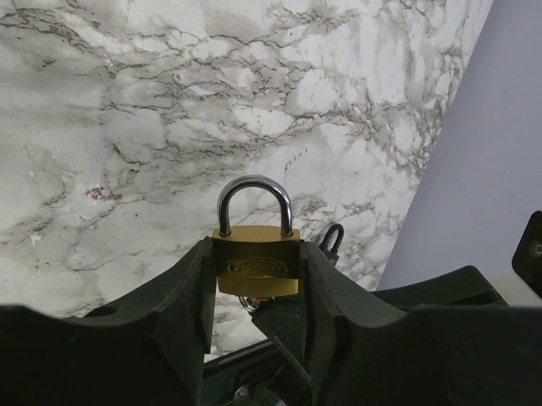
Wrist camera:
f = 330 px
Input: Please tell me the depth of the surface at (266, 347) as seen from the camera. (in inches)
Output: 18.7 in
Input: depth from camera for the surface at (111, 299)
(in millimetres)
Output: 277 mm
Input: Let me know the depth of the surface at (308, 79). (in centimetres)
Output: 33.8 cm
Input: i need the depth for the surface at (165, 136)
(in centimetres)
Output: 25.5 cm
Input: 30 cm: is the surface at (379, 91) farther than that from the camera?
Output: Yes
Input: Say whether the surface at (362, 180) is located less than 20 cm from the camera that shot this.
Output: No
